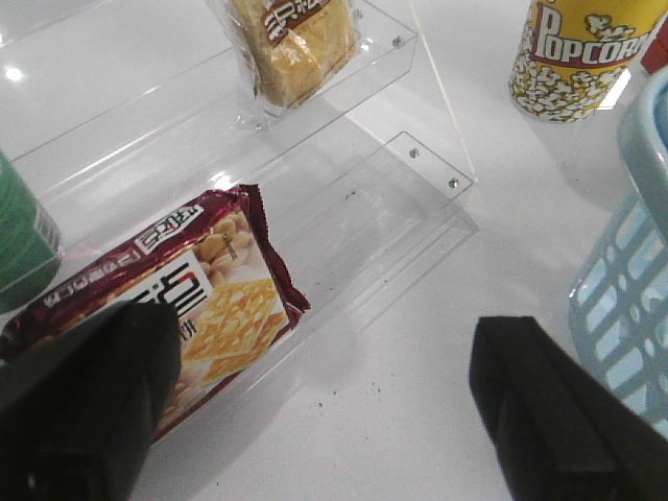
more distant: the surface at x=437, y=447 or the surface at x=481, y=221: The surface at x=481, y=221.
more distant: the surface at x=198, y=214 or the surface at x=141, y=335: The surface at x=198, y=214.
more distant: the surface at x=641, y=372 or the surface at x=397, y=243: The surface at x=397, y=243.
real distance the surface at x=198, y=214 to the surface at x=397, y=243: 19 cm.
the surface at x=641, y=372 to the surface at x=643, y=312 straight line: 4 cm.
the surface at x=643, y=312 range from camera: 28 cm.
